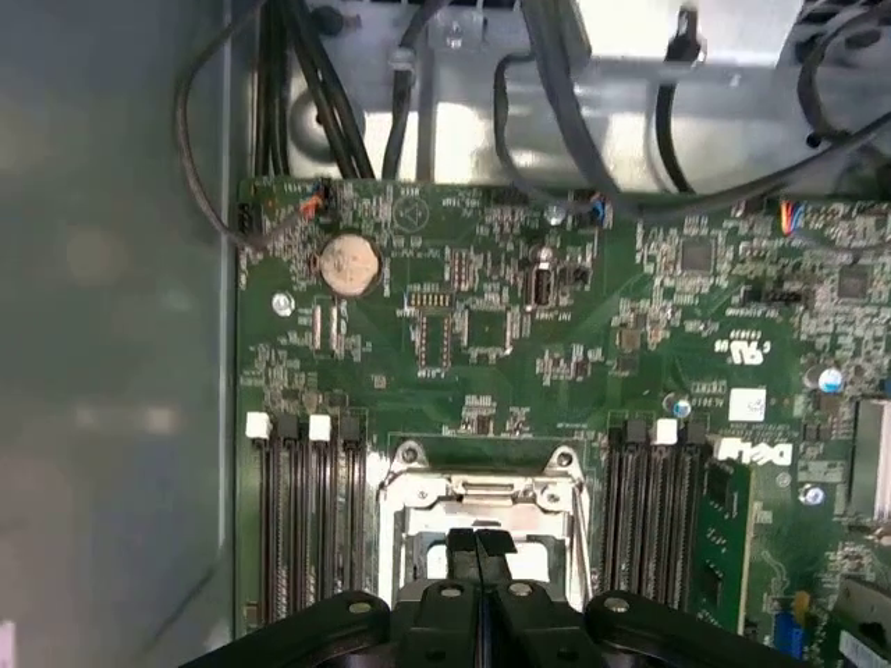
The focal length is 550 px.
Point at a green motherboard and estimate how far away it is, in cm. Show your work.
Location: (483, 326)
Endpoints: (238, 407), (857, 433)
Apparent size = √((857 - 238)² + (433 - 407)²) = 620 px
True size ≈ 22.9 cm
Distance = focal length × true size / apparent size = 550 × 22.9 / 620 = 20.3 cm
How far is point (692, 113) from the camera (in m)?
0.21
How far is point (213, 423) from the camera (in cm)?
18.7
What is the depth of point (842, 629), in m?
0.18
